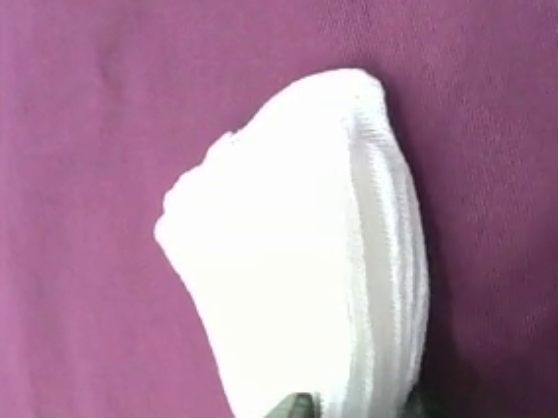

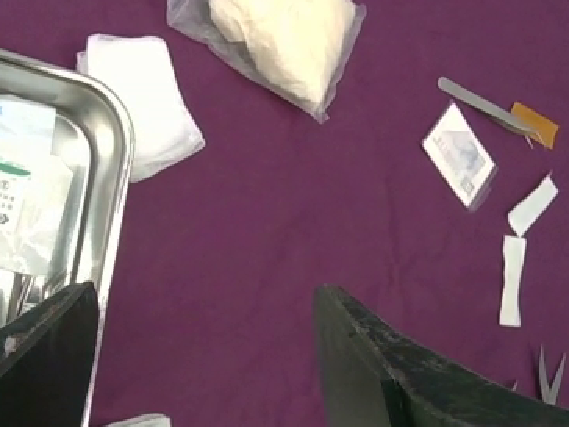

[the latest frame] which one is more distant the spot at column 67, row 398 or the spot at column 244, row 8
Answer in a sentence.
Of the spot at column 67, row 398 and the spot at column 244, row 8, the one sitting further away is the spot at column 244, row 8.
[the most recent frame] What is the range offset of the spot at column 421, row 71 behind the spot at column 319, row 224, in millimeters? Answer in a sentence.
Measured from the camera, the spot at column 421, row 71 sits behind the spot at column 319, row 224 by 61 millimeters.
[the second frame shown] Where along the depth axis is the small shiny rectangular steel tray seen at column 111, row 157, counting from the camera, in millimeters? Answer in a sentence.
Looking through the camera, the small shiny rectangular steel tray seen at column 111, row 157 is about 295 millimeters away.
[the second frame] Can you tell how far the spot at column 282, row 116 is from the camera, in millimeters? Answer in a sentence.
The distance between the camera and the spot at column 282, row 116 comes out to 386 millimeters.
